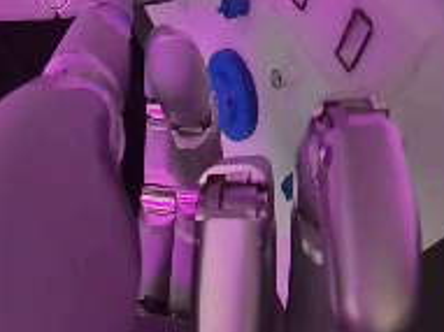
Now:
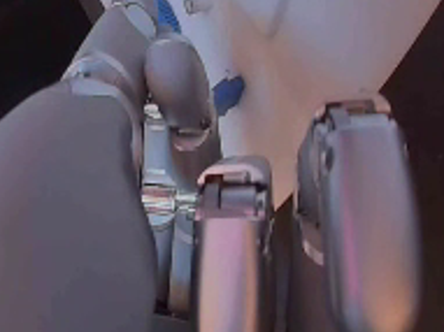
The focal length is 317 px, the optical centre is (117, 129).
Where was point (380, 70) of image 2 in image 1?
out of view
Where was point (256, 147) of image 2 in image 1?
hidden
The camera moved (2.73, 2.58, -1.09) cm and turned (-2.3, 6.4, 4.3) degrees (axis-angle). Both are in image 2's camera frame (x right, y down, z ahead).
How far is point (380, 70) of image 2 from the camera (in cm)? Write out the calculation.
Same point in image 1: out of view, so can't triangulate
Depth by eye ≈ 9.8 cm
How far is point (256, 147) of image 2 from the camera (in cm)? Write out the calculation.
Same point in image 1: hidden, so can't triangulate
Depth by eye ≈ 19.8 cm
